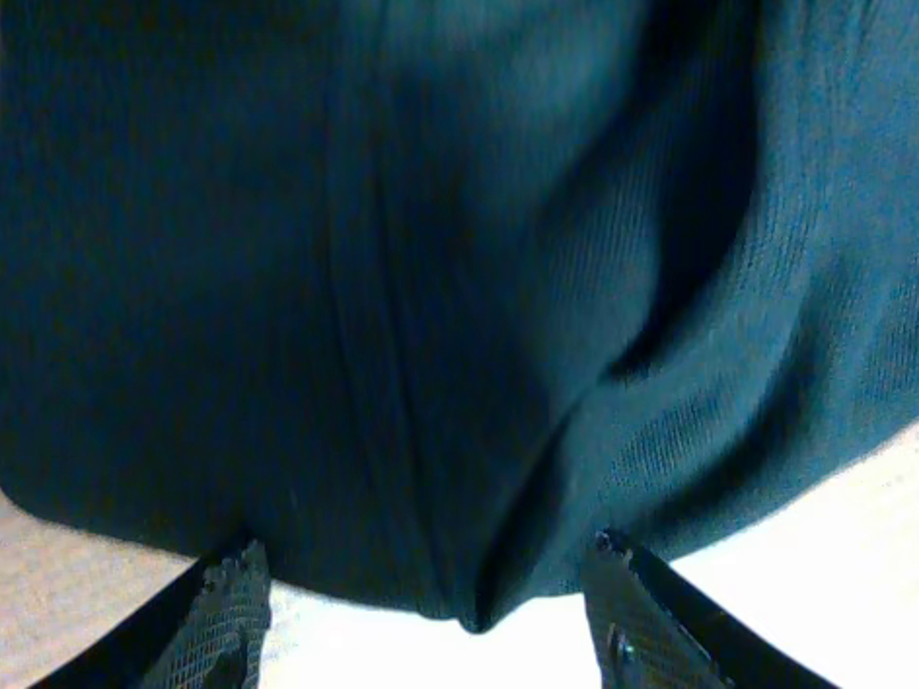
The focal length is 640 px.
How far is the fingertip position from the black fabric at x=477, y=273? -> Distance is 5.0 centimetres.
